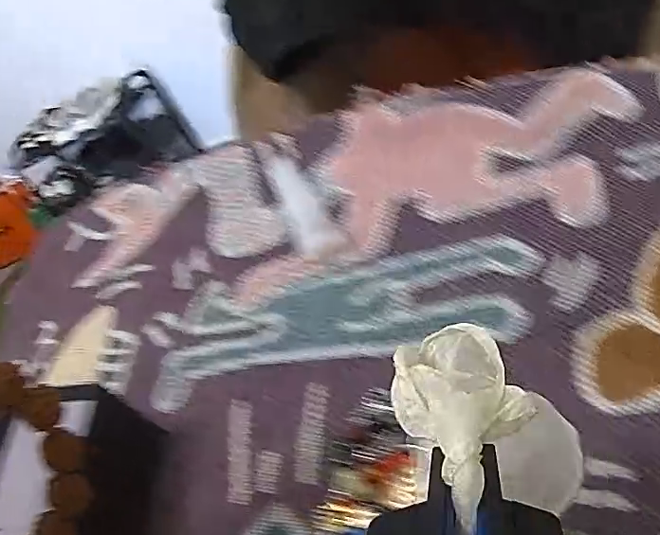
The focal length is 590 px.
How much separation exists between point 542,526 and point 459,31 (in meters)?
0.54

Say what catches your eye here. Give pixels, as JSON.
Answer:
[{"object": "cream mesh pouch", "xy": [465, 400]}]

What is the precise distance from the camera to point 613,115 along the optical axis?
33.2 centimetres

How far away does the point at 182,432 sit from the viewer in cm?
32.4

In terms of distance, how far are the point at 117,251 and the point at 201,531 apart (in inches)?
11.49

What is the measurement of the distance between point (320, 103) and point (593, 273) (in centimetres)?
38.6

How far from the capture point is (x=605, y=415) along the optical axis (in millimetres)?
222

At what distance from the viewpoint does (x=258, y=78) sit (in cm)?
59.0

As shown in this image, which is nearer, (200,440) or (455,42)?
(200,440)

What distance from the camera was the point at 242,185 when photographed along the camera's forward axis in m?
0.46

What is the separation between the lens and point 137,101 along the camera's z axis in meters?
1.81

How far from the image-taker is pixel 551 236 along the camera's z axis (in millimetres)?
300

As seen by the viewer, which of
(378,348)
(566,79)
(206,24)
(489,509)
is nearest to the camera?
(489,509)

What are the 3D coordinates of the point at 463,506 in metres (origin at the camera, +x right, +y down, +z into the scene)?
(0.024, 0.046, 0.103)

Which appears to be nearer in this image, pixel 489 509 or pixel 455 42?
pixel 489 509

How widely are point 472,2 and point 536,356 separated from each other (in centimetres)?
40.4

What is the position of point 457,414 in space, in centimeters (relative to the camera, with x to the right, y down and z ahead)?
(2.7, 3.2, 12.2)

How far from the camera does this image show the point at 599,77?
34.7cm
